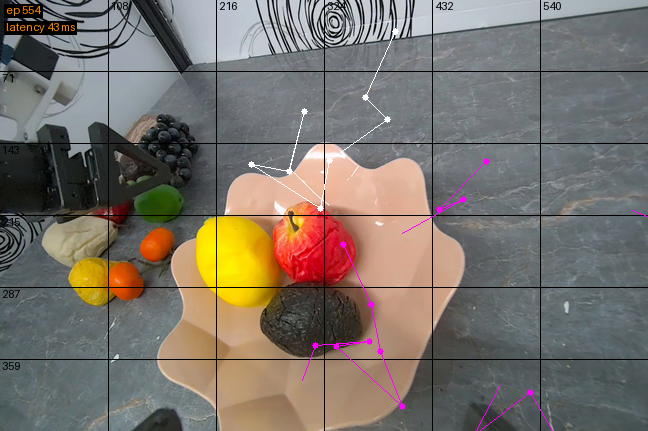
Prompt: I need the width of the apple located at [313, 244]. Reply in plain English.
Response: Approximately 7.3 cm.

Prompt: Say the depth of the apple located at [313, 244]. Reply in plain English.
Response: 24.4 cm.

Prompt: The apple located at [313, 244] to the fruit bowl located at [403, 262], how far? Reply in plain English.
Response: About 7.8 cm, straight-line.

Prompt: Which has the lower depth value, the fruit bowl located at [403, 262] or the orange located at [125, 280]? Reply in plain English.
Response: The fruit bowl sits closer.

